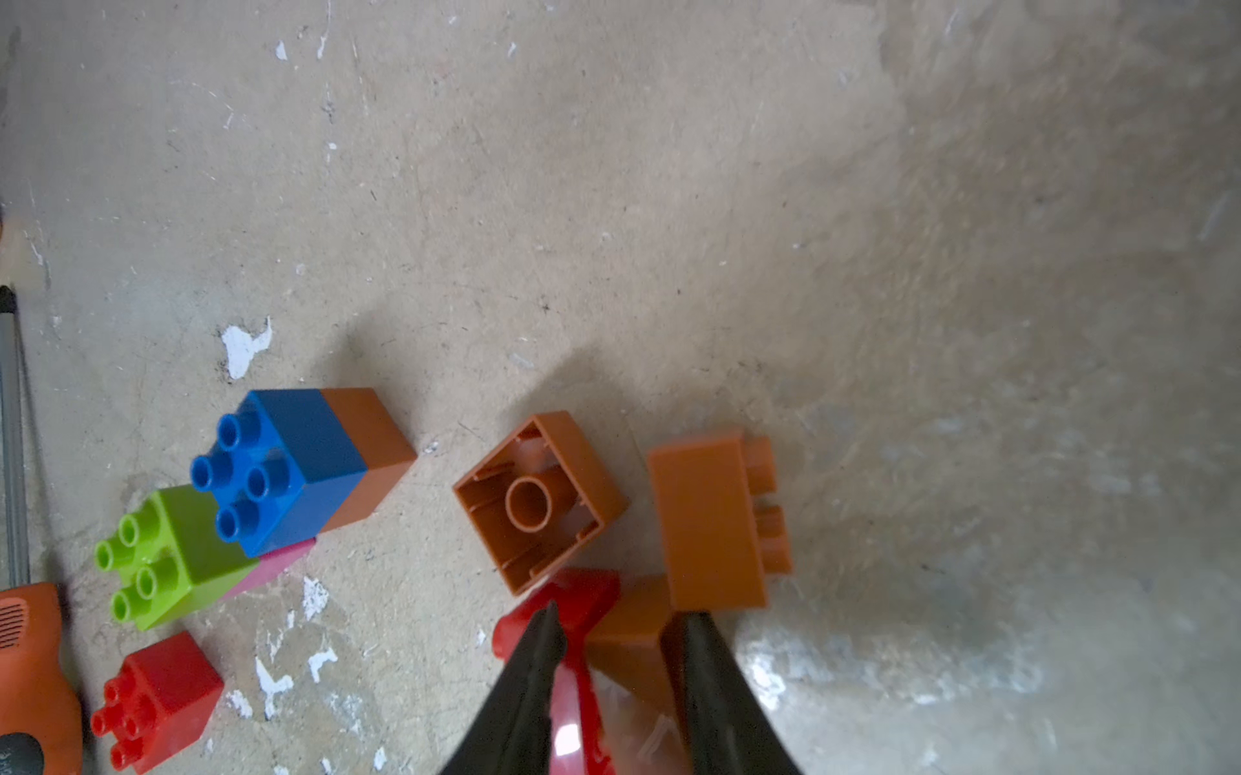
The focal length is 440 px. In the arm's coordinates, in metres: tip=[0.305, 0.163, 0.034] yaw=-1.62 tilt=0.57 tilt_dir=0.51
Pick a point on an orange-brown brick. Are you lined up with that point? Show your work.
Orange-brown brick: pixel (631, 638)
Going straight down, the gripper lands at: (620, 634)
Gap right in the image ≈ 0.003 m
Gap up in the image ≈ 0.000 m
Image right, in the arm's axes = (cos(yaw), sin(yaw)) = (cos(-1.62), sin(-1.62)) = (-0.049, -0.999)
Image up, in the arm's axes = (-sin(yaw), cos(yaw)) = (0.999, -0.049)
Move = gap right * image right + gap up * image up = 0.003 * (-0.049, -0.999) + 0.000 * (0.999, -0.049) = (0.000, -0.003) m
Goal = tip + move = (0.305, 0.163) + (0.000, -0.003) = (0.305, 0.160) m
Length of the move = sqrt(0.000^2 + (-0.003)^2) = 0.003 m
Lined up (within 0.02 m)? 0.003 < 0.02, so yes
